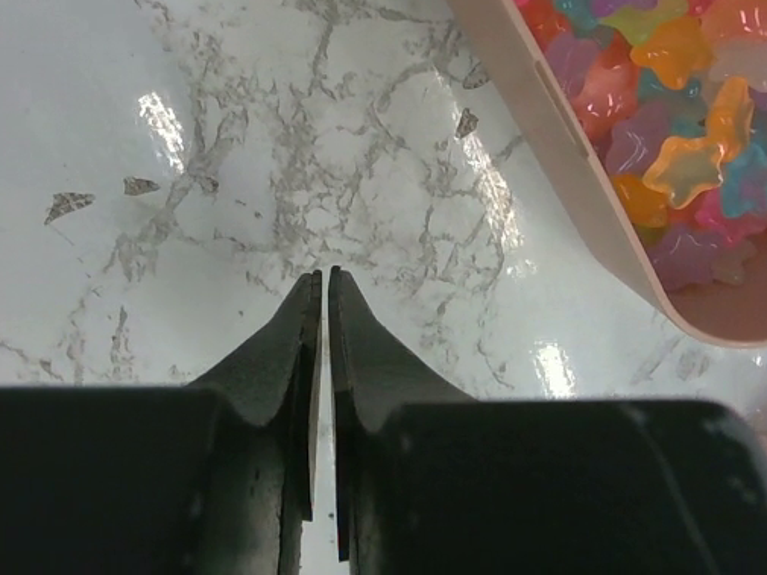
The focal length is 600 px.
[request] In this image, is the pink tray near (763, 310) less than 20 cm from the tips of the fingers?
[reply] yes
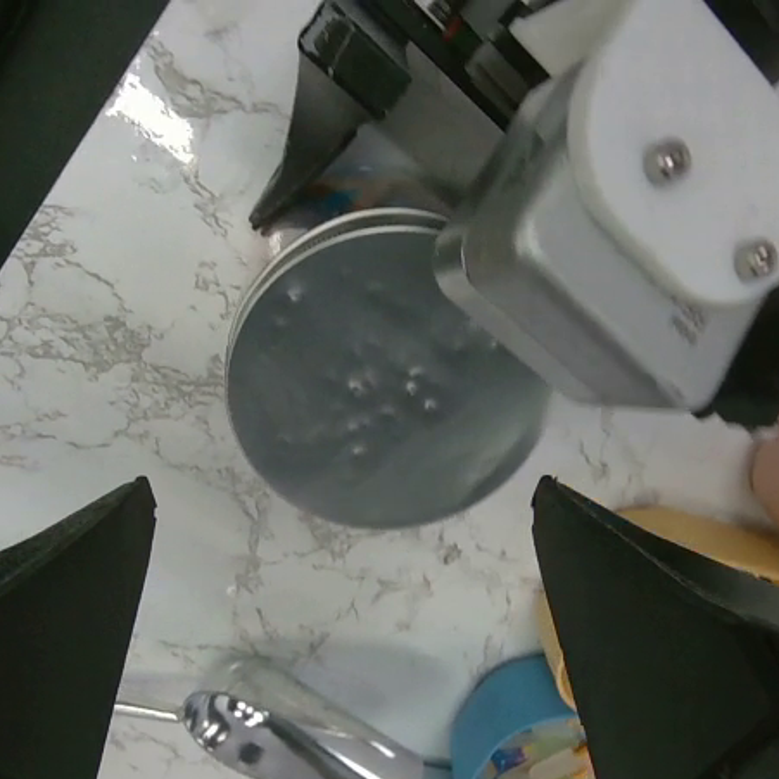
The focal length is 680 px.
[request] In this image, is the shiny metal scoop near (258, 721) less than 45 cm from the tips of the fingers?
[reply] yes
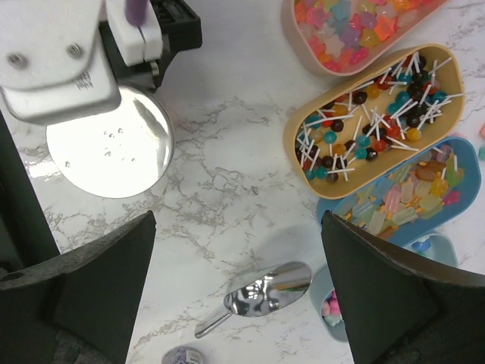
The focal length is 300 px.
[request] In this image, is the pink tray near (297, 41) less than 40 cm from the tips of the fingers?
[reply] yes
